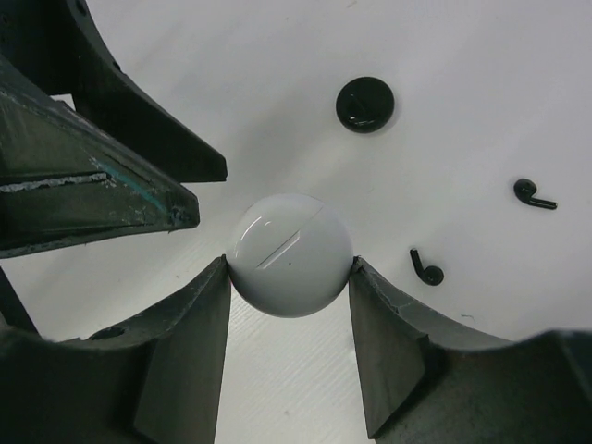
The image puts the round white plastic charging case located at (289, 245) at a depth of 5.1 inches.
The image puts pixel (76, 148) at a depth of 4.8 inches.
The image puts pixel (563, 288) at a depth of 10.1 inches.
The image puts pixel (406, 19) at a depth of 12.8 inches.
The image puts pixel (438, 47) at a depth of 12.3 inches.
The image puts pixel (117, 155) at a depth of 4.9 inches.
